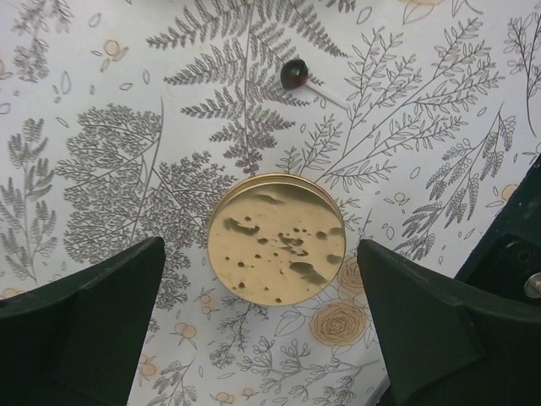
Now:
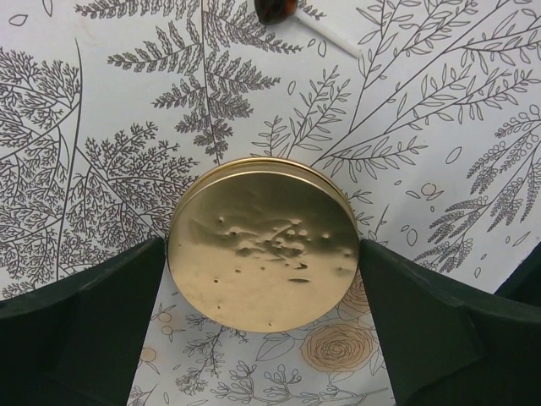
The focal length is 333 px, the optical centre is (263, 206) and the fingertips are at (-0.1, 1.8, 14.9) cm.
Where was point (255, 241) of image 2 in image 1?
[271, 233]
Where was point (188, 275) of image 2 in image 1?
[220, 259]
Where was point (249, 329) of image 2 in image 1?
[263, 303]
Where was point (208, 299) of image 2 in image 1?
[234, 278]
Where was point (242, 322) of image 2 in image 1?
[258, 297]
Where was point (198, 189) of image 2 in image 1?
[232, 195]
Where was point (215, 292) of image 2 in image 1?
[239, 272]
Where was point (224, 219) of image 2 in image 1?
[249, 217]
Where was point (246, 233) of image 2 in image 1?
[265, 227]
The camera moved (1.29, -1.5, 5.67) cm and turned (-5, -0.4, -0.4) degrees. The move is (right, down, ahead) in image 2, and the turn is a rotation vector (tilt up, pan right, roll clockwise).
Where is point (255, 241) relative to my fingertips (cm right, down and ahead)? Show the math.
In image 1: (271, 233)
Lens distortion: small
Without the rotation = (271, 233) rotated by (5, 0.4, 0.4) degrees = (273, 204)
Disparity in y = 204 - 241 = -37 px
Pixels from centre = 204 - 206 = -2 px
Depth = (focal length · move down - pixels from centre · move ahead) / disparity = (333 · (-1.5) - (-2) · 5.67) / (-37) = (-499.5 - (-11.34)) / (-37) = -488.16 / (-37) = 13.2 cm
Right of the camera = (x - centre x) · depth / focal length = (255 - 263) · 13.2 / 333 = -0.3 cm
Down from the camera = (y - centre y) · depth / focal length = (241 - 206) · 13.2 / 333 = 1.4 cm
From the fingertips = (right, down, depth) - fingertips = (-0.3, 1.4, 13.2) - (-0.1, 1.8, 14.9) = (-0.2, -0.4, -1.7) cm
Between the fingers? maybe
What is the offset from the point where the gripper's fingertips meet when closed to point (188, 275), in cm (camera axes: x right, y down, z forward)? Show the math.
In image 1: (220, 259)
Lens distortion: small
Without the rotation = (220, 259) rotated by (5, 0.4, 0.4) degrees = (223, 229)
Disparity in y = 229 - 275 = -46 px
Pixels from centre = 229 - 206 = 23 px
Depth = (focal length · move down - pixels from centre · move ahead) / disparity = (333 · (-1.5) - 23 · 5.67) / (-46) = (-499.5 - 130.41) / (-46) = -629.91 / (-46) = 13.7 cm
Right of the camera = (x - centre x) · depth / focal length = (188 - 263) · 13.7 / 333 = -3.1 cm
Down from the camera = (y - centre y) · depth / focal length = (275 - 206) · 13.7 / 333 = 2.8 cm
From the fingertips = (right, down, depth) - fingertips = (-3.1, 2.8, 13.7) - (-0.1, 1.8, 14.9) = (-3.0, 1.0, -1.2) cm
Between the fingers? maybe
